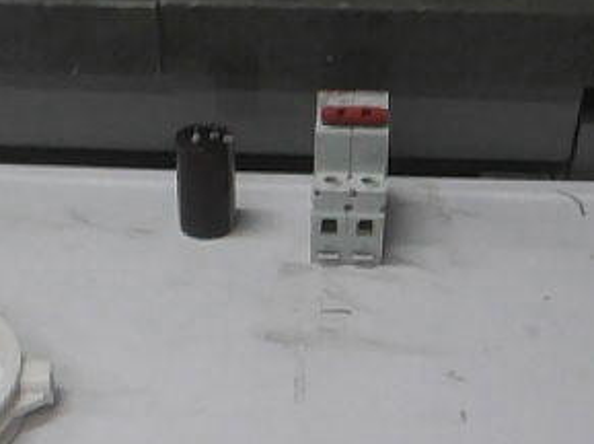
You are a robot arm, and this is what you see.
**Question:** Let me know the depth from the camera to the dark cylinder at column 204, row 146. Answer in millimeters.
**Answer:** 501 millimeters

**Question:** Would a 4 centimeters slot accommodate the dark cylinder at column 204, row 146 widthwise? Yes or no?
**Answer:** yes

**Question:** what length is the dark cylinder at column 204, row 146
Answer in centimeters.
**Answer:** 5.7 centimeters

